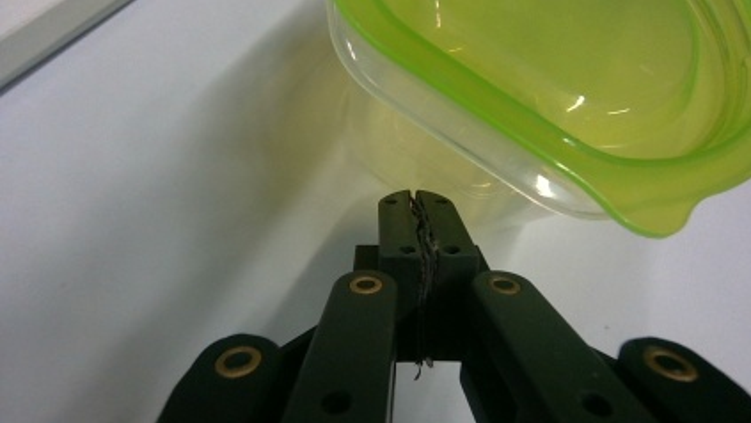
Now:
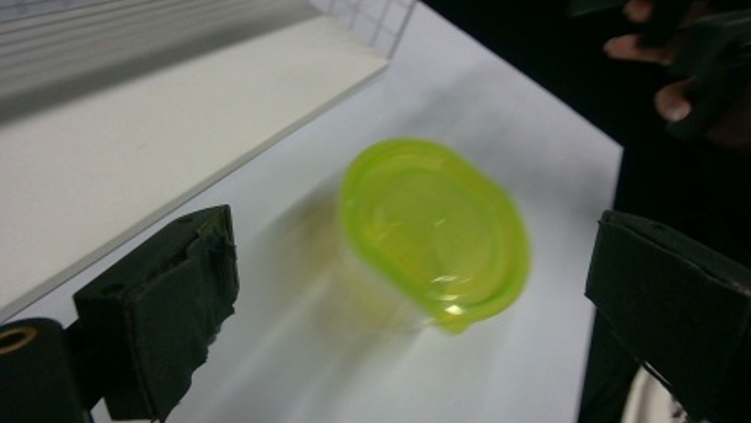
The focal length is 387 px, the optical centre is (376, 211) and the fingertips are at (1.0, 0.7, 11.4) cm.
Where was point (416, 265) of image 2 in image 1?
[529, 74]
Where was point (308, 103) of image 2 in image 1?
out of view
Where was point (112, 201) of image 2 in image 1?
out of view
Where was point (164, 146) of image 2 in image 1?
out of view
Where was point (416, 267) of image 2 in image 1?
[530, 78]
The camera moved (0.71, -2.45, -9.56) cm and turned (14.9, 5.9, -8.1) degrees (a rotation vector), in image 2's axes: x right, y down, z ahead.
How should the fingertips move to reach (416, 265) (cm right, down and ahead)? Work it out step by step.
Match in image 1: (529, 74)
Lens distortion: small
Without the rotation = (529, 74) rotated by (-14.9, -5.9, 8.1) degrees = (488, 200)
Parallax in x = 488 - 416 = 72 px
Pixels from centre = 488 - 376 = 112 px
Depth = (focal length * move right - pixels from centre * move ahead) / parallax = (387 * 0.71 - 112 * (-9.56)) / 72 = (274.77 - (-1070.72)) / 72 = 1345.49 / 72 = 18.7 cm
Right of the camera = (x - centre x) * depth / focal length = (416 - 376) * 18.7 / 387 = 1.9 cm
Down from the camera = (y - centre y) * depth / focal length = (265 - 211) * 18.7 / 387 = 2.6 cm
From the fingertips = (right, down, depth) - fingertips = (1.9, 2.6, 18.7) - (1.0, 0.7, 11.4) = (0.9, 1.9, 7.3) cm
Would closing now pinch that exact spot? no
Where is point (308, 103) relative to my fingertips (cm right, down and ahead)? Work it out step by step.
Match in image 1: out of view, so can't triangulate
Estimated depth: about 27.9 cm
Right of the camera = (x - centre x) * depth / focal length = (308 - 376) * 27.9 / 387 = -4.9 cm
Down from the camera = (y - centre y) * depth / focal length = (103 - 211) * 27.9 / 387 = -7.8 cm
From the fingertips = (right, down, depth) - fingertips = (-4.9, -7.8, 27.9) - (1.0, 0.7, 11.4) = (-5.9, -8.5, 16.5) cm
Would closing now pinch that exact spot? no
